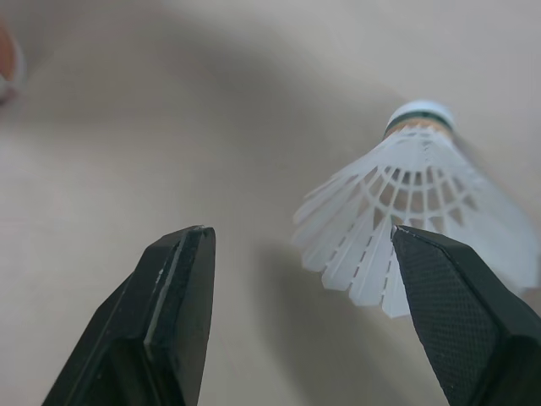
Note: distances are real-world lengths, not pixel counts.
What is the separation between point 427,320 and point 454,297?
0.047 feet

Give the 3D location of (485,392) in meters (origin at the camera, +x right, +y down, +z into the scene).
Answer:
(0.040, 0.035, 0.061)

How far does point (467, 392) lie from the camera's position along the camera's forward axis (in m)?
0.064

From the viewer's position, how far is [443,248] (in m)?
0.075

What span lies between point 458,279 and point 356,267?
59 mm

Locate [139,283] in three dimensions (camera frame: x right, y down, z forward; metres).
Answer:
(-0.026, 0.015, 0.064)

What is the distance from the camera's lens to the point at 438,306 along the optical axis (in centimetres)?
7.4

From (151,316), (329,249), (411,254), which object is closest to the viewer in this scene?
(151,316)

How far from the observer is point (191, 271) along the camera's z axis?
7.1cm

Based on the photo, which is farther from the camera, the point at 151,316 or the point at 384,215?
the point at 384,215

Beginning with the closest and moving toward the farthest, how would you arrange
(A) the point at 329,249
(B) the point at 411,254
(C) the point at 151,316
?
(C) the point at 151,316, (B) the point at 411,254, (A) the point at 329,249

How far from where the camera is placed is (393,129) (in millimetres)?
134

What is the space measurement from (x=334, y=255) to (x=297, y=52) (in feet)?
0.346

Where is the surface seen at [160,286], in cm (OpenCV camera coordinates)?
(-2.1, 1.6, 6.4)

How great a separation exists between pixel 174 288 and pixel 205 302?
1.9 cm

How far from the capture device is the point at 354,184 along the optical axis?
13.5 cm

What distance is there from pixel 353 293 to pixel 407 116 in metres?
0.074

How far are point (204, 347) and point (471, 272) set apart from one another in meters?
0.062

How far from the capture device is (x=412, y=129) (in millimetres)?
129

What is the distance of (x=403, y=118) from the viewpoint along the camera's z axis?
134 mm

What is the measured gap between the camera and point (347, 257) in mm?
127

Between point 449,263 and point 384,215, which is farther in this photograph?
point 384,215
